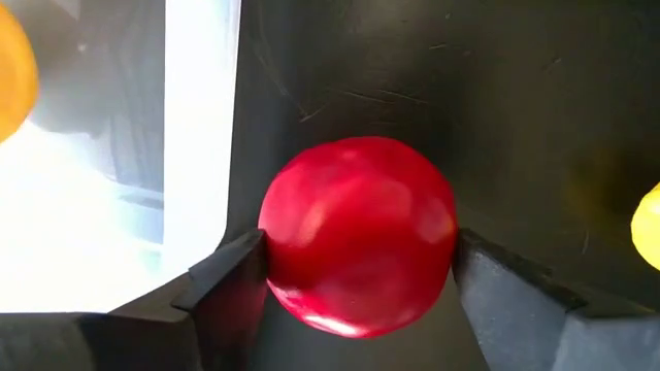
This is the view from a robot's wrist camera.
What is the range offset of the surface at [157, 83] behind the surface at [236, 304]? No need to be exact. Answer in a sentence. How much farther the surface at [157, 83] is than the surface at [236, 304] from the camera: 0.06 m.
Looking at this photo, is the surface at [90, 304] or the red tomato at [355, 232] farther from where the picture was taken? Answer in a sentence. Looking at the surface at [90, 304] and the red tomato at [355, 232], the one further back is the surface at [90, 304].
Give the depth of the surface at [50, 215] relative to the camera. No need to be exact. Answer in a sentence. Relative to the camera, the surface at [50, 215] sits at a depth of 0.16 m.
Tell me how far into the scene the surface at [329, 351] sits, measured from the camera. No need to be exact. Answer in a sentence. The z-distance from the camera to the surface at [329, 351] is 0.17 m.
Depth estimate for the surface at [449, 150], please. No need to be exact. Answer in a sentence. The camera sees the surface at [449, 150] at a depth of 0.13 m.
